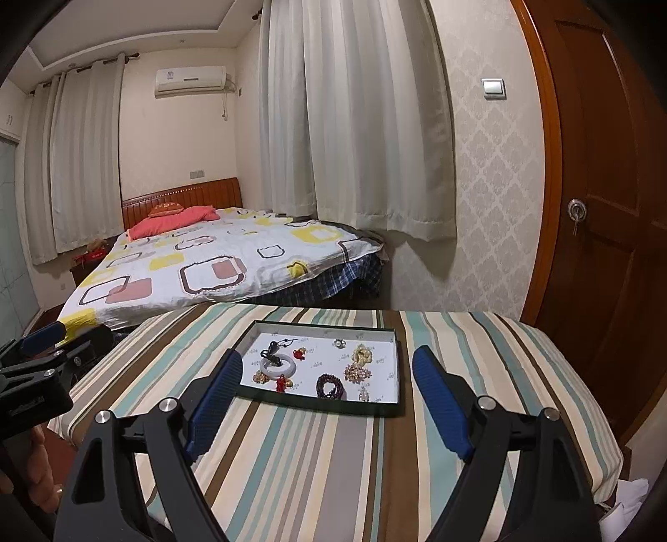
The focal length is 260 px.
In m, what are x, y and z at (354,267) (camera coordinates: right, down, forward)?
(0.125, -0.081, 1.105)

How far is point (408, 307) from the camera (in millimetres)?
1219

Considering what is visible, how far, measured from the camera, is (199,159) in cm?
238.4

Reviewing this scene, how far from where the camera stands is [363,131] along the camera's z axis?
3.195 ft

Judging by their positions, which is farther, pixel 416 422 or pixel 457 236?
pixel 457 236

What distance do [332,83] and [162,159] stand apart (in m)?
2.137

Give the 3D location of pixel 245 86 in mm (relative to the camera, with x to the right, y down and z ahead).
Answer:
(-873, -2186, 2053)

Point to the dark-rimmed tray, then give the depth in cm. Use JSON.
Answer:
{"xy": [267, 394], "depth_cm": 39.1}

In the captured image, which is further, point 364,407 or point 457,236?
point 457,236

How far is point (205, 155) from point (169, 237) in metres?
1.431

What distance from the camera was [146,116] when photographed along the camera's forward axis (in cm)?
178.6

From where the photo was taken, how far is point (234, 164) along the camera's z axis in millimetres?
2656

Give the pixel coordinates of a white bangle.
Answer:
(278, 366)

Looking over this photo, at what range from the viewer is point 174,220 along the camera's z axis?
1983mm

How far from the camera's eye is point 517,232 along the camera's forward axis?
2.243ft

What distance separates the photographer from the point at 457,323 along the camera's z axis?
1.981 feet

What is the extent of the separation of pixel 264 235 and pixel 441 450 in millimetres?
1271

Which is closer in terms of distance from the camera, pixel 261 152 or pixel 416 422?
pixel 416 422

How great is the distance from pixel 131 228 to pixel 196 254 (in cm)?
177.7

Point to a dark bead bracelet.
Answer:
[331,386]
